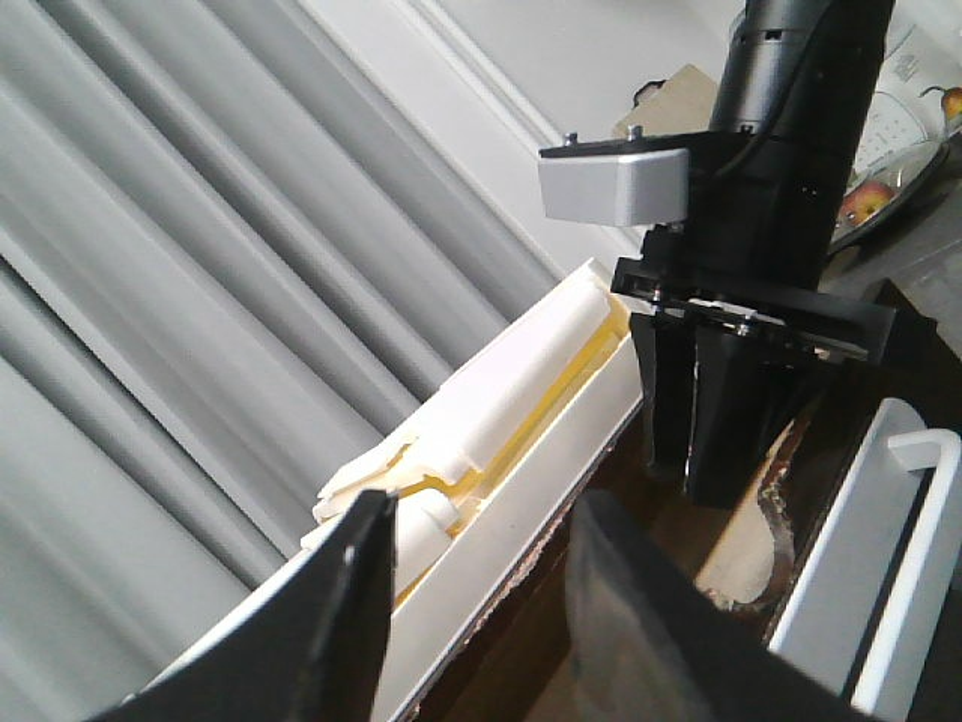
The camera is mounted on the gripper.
> How long is a straight line from the fingertips to the white tray at (492, 445)?
around 237 millimeters
